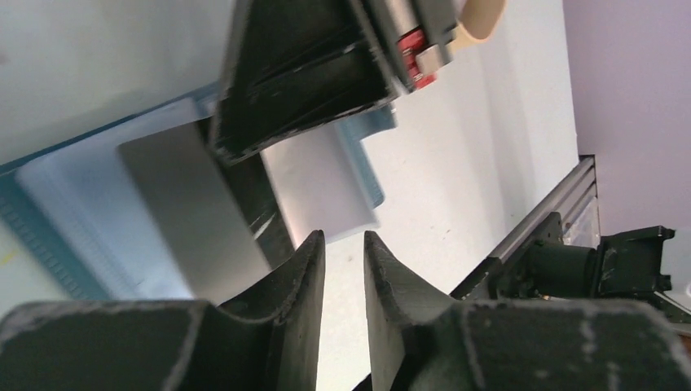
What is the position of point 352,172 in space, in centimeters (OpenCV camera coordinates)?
(0.3, -1.3, 18.2)

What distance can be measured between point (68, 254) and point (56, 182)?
2.9 centimetres

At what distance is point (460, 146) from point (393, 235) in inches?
4.71

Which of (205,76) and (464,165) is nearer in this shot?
(205,76)

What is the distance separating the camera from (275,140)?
0.148 m

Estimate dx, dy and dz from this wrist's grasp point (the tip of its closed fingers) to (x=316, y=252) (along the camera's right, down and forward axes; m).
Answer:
(-0.009, 0.001, -0.032)

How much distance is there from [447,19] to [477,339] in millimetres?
103

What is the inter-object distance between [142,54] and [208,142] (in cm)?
4.7

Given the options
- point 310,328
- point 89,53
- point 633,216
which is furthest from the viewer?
point 633,216

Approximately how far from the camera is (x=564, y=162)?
519 mm

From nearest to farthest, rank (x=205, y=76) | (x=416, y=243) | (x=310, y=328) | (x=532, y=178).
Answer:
1. (x=310, y=328)
2. (x=205, y=76)
3. (x=416, y=243)
4. (x=532, y=178)

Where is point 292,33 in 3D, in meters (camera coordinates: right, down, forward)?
(-0.019, -0.057, 0.122)

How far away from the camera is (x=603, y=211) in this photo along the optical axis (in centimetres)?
63.3

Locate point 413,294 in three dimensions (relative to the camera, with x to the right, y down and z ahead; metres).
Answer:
(0.015, 0.022, 0.080)

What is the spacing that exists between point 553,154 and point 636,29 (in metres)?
0.232

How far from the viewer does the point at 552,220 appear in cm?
45.5

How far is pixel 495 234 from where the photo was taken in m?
0.377

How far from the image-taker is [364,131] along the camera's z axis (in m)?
0.193

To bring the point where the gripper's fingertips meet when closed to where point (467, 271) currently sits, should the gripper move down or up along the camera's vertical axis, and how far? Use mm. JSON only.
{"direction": "down", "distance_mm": 55}

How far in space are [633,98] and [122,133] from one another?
26.98 inches

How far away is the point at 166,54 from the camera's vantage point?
160 millimetres

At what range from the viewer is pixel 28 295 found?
131 millimetres

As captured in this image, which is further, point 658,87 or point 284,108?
point 658,87

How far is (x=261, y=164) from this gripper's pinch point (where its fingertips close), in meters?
0.062

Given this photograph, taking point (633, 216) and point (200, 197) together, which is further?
point (633, 216)

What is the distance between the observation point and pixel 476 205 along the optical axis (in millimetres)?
348

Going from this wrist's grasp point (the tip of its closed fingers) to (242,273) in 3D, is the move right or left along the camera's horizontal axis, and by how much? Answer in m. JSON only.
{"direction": "left", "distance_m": 0.052}
